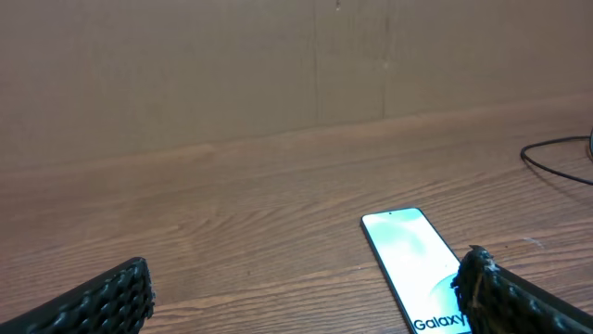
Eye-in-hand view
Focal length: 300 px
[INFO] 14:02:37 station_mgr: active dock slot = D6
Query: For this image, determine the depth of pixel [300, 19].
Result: about 53.2 centimeters
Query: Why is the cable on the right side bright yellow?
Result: It isn't yellow; the cable is black.
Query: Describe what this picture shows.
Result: A pale, flat rectangular item with dark edges and the word Galaxy on it lies on a brown wood-grain surface, with a black cable at the right and two dark gripper fingers at the bottom corners.
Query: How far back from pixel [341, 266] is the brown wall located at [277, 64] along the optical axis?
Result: about 24.8 centimeters
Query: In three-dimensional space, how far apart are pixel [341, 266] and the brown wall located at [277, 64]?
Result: about 39.3 centimeters
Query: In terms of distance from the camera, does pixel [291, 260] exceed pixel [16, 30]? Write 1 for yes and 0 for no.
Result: 0
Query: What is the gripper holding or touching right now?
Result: The gripper doesn't appear to be holding anything.
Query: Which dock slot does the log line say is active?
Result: The active dock slot is D6.
